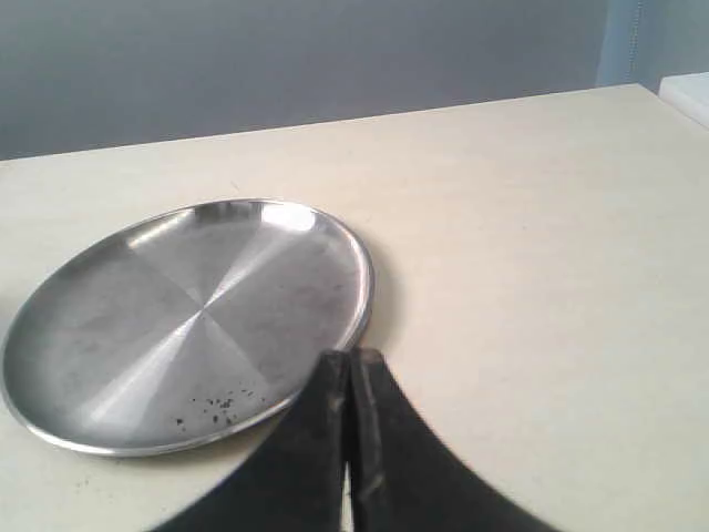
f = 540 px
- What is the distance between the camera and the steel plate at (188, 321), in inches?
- Roughly 15.7 in from the viewpoint.
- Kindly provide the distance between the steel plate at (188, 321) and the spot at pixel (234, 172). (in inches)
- Just about 9.1 in.
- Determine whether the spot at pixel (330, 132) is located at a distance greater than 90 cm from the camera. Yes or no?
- No.
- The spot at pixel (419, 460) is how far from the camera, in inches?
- It's 2.9 in away.
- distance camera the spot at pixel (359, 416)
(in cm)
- Somewhere near 9.0 cm.
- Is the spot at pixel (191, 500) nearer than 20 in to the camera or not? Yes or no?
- Yes.
